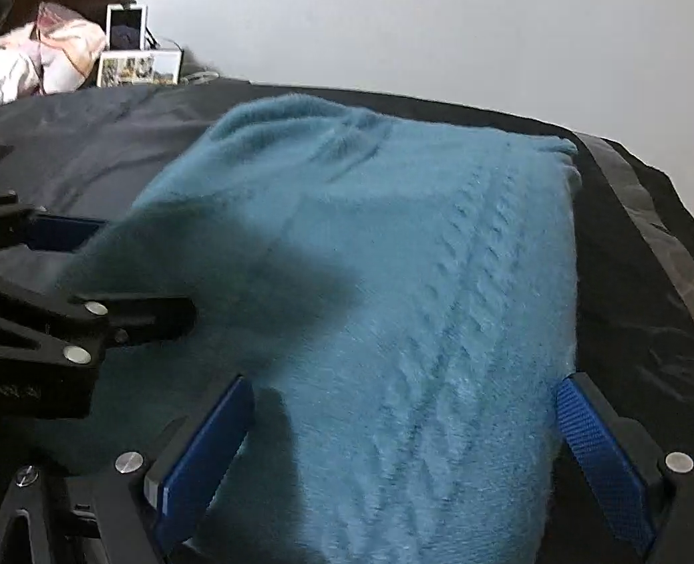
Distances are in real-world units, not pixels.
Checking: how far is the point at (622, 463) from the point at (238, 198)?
187 millimeters
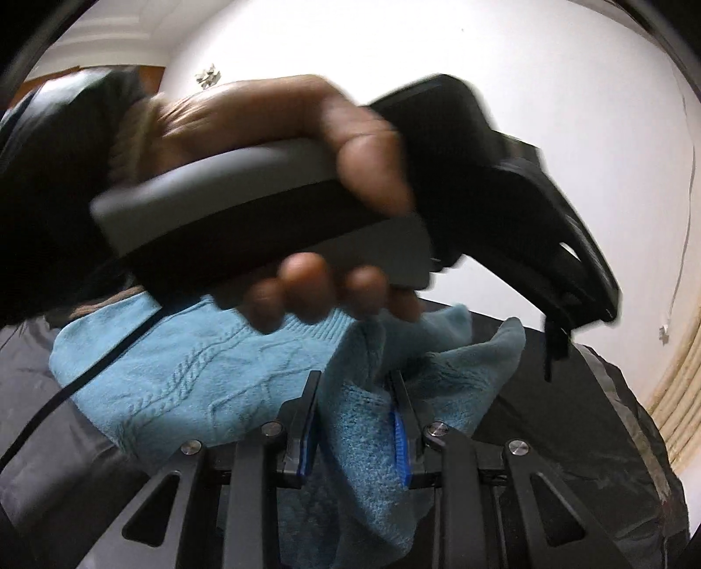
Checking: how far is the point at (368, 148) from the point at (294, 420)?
89 millimeters
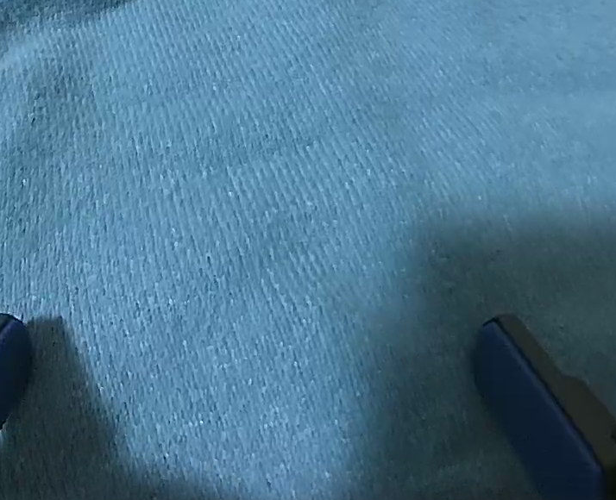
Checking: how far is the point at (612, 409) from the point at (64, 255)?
136 millimeters
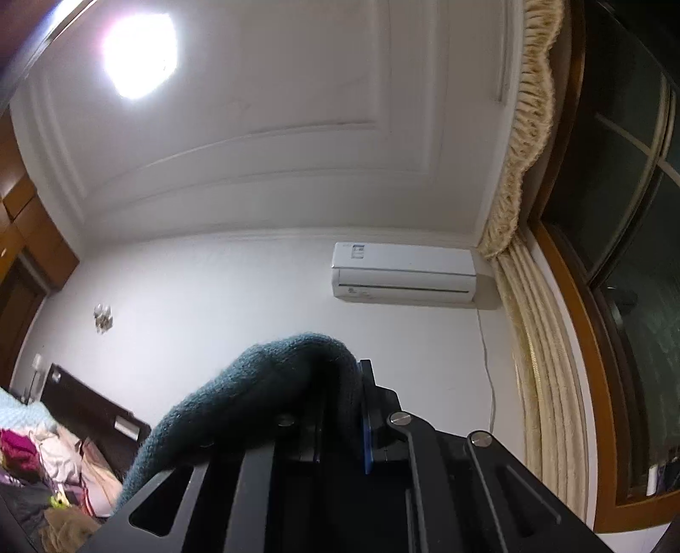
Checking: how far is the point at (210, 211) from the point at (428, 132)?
1900 millimeters
